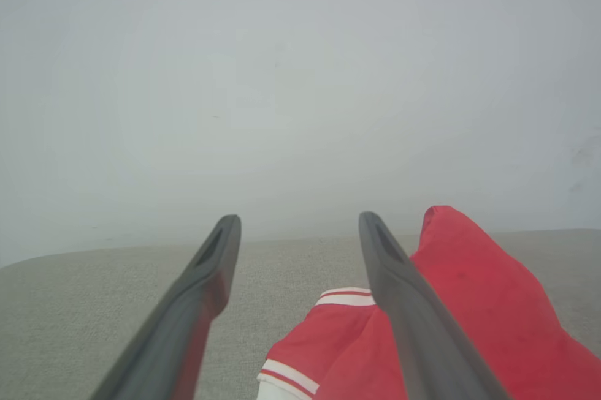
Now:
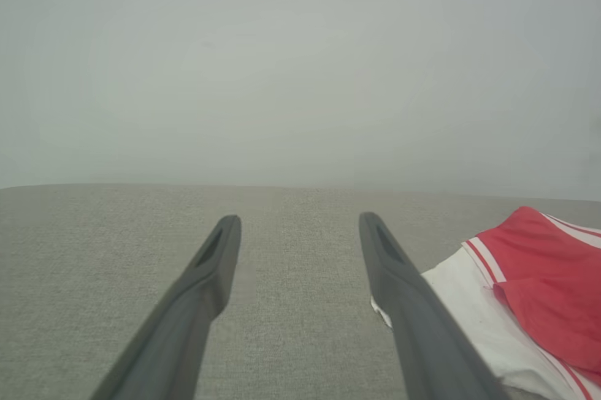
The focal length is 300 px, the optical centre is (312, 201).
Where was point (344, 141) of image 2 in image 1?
[342, 190]
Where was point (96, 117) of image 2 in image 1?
[113, 185]
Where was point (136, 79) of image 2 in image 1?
[150, 149]
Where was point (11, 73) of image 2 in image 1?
[36, 151]
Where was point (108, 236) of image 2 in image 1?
[136, 302]
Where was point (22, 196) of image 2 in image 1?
[52, 267]
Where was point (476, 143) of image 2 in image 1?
[465, 181]
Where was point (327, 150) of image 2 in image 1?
[326, 200]
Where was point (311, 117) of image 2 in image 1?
[309, 171]
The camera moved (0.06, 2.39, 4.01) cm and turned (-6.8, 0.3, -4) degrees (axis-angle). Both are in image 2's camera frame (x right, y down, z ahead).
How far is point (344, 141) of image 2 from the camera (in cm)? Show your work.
In image 1: (342, 190)
Lens distortion: small
Corrected for the turn = (342, 190) rotated by (6.8, -0.3, 4) degrees = (343, 156)
Shift in y = 156 − 141 = 15 px
Pixels from centre = 156 − 201 = -45 px
Depth = (focal length × move down − pixels from centre × move ahead) / shift = (300 × 2.39 − (-45) × 4.01) / 15 = (717 − (-180.45)) / 15 = 897.45 / 15 = 59.8 cm
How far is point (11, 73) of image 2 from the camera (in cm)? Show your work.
In image 1: (36, 151)
Lens distortion: too large to triangulate
Depth ≈ 46.6 cm
